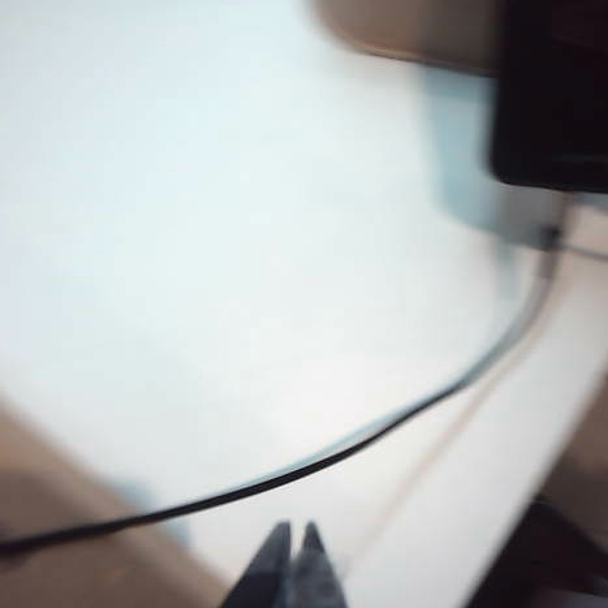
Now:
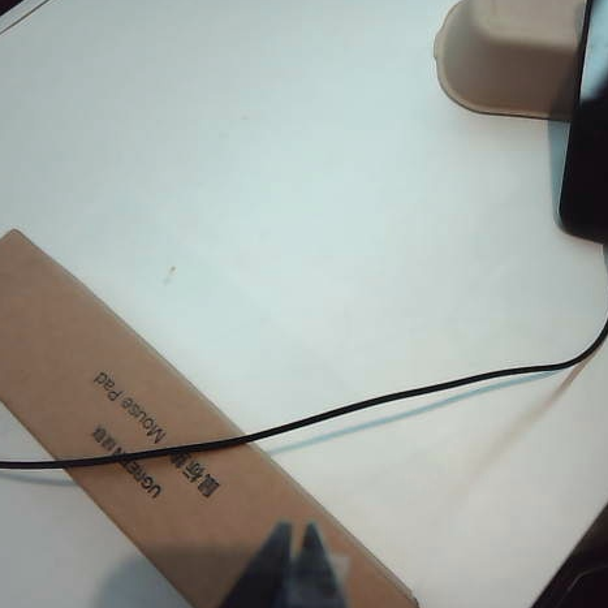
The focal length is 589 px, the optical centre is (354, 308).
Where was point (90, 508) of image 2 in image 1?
out of view
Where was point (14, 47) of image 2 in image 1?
out of view
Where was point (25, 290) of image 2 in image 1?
out of view
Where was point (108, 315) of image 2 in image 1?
out of view
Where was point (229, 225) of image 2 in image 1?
[45, 172]
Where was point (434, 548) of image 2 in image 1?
hidden
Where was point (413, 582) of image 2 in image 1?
out of view
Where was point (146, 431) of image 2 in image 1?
out of view
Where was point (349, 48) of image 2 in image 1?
out of view
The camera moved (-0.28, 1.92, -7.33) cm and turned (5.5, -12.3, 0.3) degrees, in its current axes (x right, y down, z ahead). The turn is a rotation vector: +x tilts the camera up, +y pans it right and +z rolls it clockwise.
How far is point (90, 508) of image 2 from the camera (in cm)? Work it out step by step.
In image 1: out of view, so can't triangulate
Depth by eye ~ 34.2 cm
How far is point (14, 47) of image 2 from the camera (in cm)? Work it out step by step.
In image 1: out of view, so can't triangulate
Depth by eye ~ 46.8 cm
